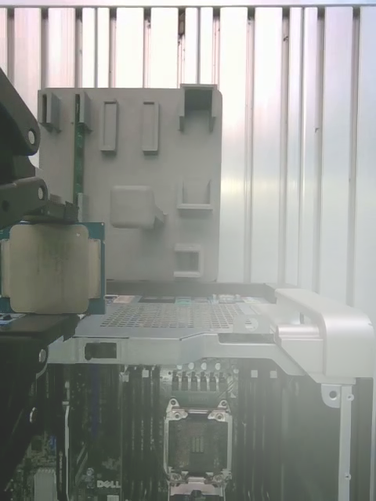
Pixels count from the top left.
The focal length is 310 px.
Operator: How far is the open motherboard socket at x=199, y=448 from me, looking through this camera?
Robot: Close to 34.2 centimeters.
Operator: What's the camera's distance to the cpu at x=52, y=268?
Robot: About 14.3 centimeters from the camera.
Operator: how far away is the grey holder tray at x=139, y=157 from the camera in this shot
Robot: I'd say 34.9 centimeters.
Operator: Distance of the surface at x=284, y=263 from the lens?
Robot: Close to 35.4 centimeters.
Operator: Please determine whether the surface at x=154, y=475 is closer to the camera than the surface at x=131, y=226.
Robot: nope
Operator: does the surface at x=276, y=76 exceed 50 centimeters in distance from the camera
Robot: nope
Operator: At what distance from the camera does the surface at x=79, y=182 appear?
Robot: Looks like 34.0 centimeters.
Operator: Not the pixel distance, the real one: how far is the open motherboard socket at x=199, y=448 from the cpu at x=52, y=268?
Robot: About 30.1 centimeters apart.
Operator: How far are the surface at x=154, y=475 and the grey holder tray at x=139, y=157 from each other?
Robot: It comes to 35.8 centimeters.
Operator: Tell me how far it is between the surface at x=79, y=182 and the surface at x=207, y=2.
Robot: They're about 25.2 centimeters apart.
